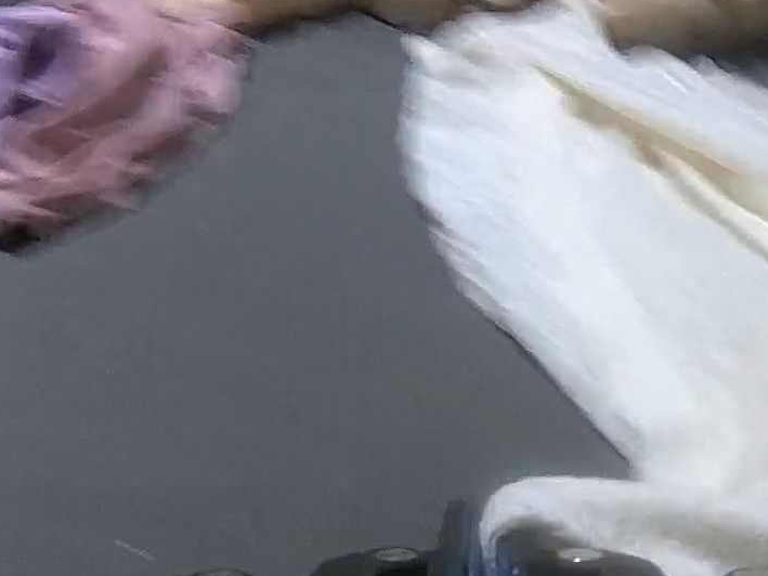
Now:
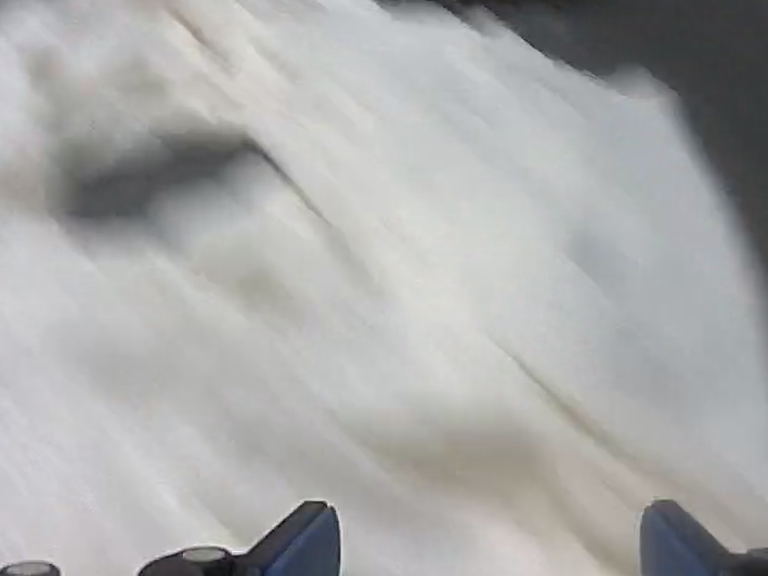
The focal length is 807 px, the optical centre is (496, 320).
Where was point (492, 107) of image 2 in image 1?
[710, 105]
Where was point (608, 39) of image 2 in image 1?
out of view
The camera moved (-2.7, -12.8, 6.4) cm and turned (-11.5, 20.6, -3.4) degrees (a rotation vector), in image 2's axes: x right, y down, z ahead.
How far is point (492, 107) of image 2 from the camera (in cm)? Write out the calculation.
In image 1: (710, 105)
Lens distortion: too large to triangulate
Depth ≈ 43.2 cm
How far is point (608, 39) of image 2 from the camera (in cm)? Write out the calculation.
In image 1: out of view, so can't triangulate
Depth ≈ 70.2 cm
